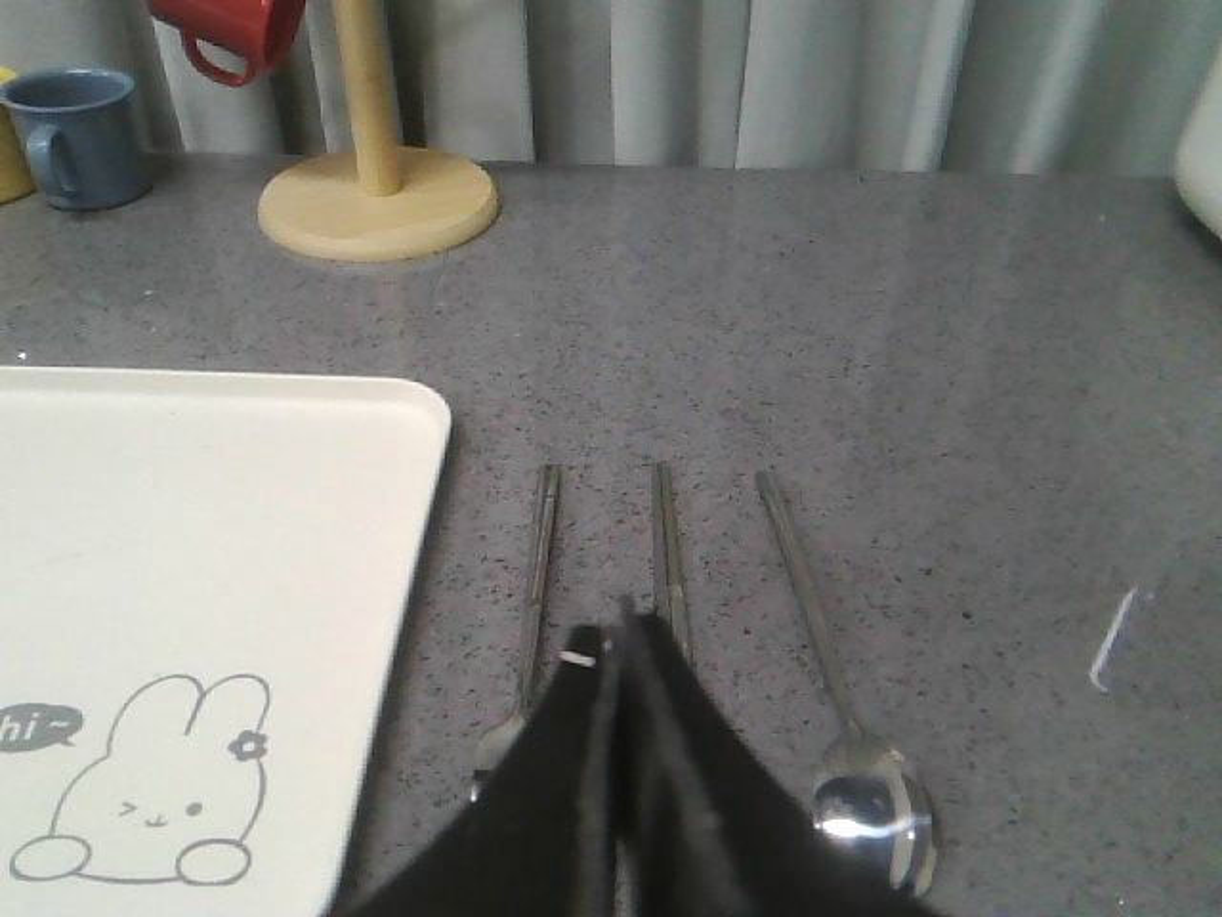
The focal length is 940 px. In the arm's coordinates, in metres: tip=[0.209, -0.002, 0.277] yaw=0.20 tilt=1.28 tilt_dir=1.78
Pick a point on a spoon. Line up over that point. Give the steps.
Spoon: at (871, 807)
Going straight down, the gripper lands: below the picture
Error right in the picture: about 0.072 m
Error up in the picture: about 0.089 m
Picture right, in the arm's axes = (cos(yaw), sin(yaw)) = (cos(0.20), sin(0.20)) = (0.980, 0.199)
Picture up, in the arm's axes = (-sin(yaw), cos(yaw)) = (-0.199, 0.980)
Move = error right * picture right + error up * picture up = 0.072 * (0.980, 0.199) + 0.089 * (-0.199, 0.980) = (0.053, 0.102) m
New position = tip + move = (0.209, -0.002) + (0.053, 0.102) = (0.262, 0.100) m
Length of the move = sqrt(0.053^2 + 0.102^2) = 0.115 m
Lined up to begin with (within 0.02 m)? 0.115 >= 0.02, so no
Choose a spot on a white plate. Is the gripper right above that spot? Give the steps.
White plate: at (210, 533)
Going straight down, the gripper lands: below the picture
Error right in the picture: about -0.164 m
Error up in the picture: about 0.201 m
Picture right, in the arm's axes = (cos(yaw), sin(yaw)) = (cos(0.20), sin(0.20)) = (0.980, 0.199)
Picture up, in the arm's axes = (-sin(yaw), cos(yaw)) = (-0.199, 0.980)
Move = error right * picture right + error up * picture up = -0.164 * (0.980, 0.199) + 0.201 * (-0.199, 0.980) = (-0.201, 0.164) m
New position = tip + move = (0.209, -0.002) + (-0.201, 0.164) = (0.008, 0.162) m
Length of the move = sqrt((-0.201)^2 + 0.164^2) = 0.259 m
Lined up (within 0.02 m)? 0.259 >= 0.02, so no
